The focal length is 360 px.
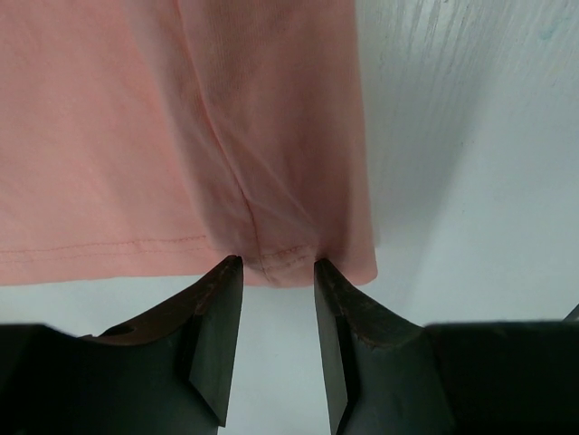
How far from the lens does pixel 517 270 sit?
16.6 cm

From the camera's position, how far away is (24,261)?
17.6 centimetres

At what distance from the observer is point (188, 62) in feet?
0.34

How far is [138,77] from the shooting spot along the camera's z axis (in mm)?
111

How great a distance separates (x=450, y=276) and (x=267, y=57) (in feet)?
0.43

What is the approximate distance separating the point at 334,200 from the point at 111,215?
96 mm

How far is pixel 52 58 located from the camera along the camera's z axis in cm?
10.7

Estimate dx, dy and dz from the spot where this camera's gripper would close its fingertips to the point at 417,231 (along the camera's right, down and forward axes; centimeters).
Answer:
(6.0, -1.2, 0.2)

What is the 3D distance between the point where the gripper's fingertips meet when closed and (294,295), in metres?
0.05

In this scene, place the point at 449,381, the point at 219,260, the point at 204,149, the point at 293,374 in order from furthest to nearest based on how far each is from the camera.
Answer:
the point at 293,374 > the point at 219,260 > the point at 204,149 > the point at 449,381

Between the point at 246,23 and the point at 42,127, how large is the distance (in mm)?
84

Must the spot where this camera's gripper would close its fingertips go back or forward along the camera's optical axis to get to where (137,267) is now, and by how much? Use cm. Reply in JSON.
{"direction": "forward", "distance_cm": 2.4}

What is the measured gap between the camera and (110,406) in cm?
5.0

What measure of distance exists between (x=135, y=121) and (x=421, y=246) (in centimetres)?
12.6

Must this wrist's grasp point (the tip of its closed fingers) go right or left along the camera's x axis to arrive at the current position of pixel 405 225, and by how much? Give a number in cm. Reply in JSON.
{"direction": "right", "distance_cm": 5.4}

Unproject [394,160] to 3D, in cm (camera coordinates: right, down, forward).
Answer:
(3.7, -2.2, 12.8)

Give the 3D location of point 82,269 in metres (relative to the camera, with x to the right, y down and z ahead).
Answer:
(-0.106, 0.024, 0.178)

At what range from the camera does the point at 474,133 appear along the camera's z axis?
11.9 centimetres

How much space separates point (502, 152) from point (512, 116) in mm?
14

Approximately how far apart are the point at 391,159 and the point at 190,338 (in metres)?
0.09

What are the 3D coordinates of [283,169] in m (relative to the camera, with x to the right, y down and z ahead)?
(-0.003, -0.019, 0.128)

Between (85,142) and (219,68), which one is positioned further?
(85,142)

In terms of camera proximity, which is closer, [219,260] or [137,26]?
[137,26]

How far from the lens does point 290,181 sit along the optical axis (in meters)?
0.13

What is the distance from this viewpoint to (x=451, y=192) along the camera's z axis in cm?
13.6

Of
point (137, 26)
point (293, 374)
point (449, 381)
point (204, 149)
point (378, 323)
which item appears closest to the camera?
point (449, 381)

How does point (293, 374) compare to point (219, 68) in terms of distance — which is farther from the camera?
point (293, 374)
